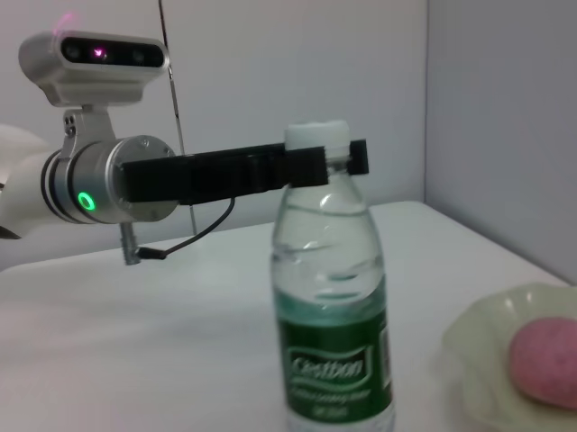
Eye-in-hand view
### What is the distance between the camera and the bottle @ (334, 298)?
Approx. 0.276 m.

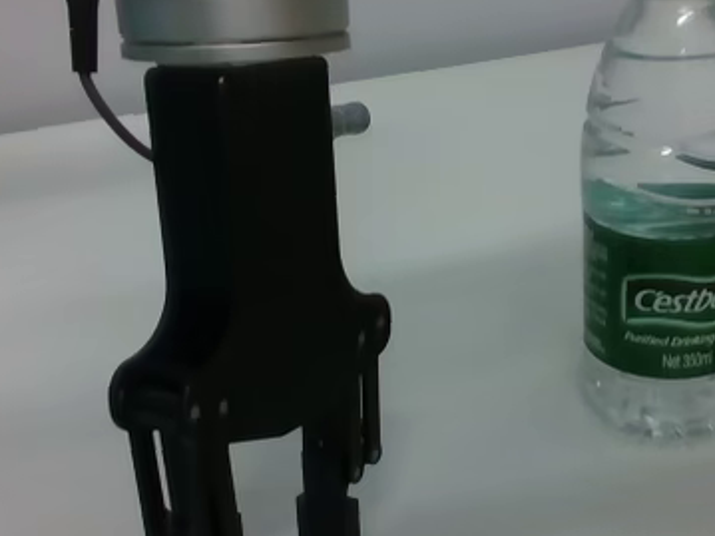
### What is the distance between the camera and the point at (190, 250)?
Approx. 0.296 m.

